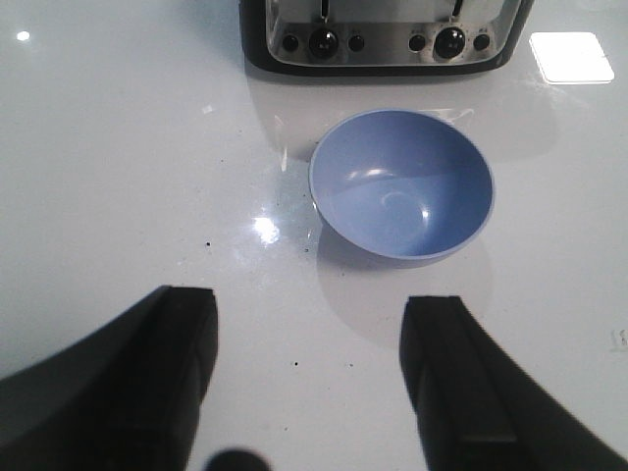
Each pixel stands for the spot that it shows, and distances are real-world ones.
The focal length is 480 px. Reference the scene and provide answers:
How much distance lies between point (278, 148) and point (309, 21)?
0.113 m

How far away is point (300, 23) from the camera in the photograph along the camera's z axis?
0.424 meters

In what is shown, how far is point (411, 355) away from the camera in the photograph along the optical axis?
104mm

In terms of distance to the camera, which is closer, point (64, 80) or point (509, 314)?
point (509, 314)

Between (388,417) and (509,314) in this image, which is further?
(509,314)

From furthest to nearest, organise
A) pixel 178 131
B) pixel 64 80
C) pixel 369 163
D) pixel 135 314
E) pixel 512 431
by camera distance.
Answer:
pixel 64 80 > pixel 178 131 > pixel 369 163 > pixel 135 314 > pixel 512 431

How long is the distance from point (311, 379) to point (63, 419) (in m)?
0.272

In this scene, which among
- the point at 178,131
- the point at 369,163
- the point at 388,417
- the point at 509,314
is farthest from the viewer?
the point at 178,131

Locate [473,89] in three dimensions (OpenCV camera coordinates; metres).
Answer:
(0.155, -0.123, 0.476)

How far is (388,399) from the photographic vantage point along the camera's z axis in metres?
0.321

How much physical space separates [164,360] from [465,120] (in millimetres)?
418

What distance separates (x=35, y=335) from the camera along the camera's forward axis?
1.117ft

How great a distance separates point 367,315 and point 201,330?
263 millimetres

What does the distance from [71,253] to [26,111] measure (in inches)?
6.49

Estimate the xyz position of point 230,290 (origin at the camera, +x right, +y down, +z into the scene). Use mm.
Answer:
(-63, 56, 360)

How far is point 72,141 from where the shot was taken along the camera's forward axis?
1.414 ft

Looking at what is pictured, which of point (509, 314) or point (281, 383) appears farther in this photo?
point (509, 314)

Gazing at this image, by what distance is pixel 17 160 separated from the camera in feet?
1.376

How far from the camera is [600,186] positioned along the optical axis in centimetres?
41.6

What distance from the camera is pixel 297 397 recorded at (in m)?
0.321

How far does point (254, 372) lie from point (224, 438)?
0.043 meters

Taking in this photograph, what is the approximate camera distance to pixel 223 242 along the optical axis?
381 millimetres

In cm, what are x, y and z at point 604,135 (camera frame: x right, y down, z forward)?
(26.5, -7.3, 44.7)
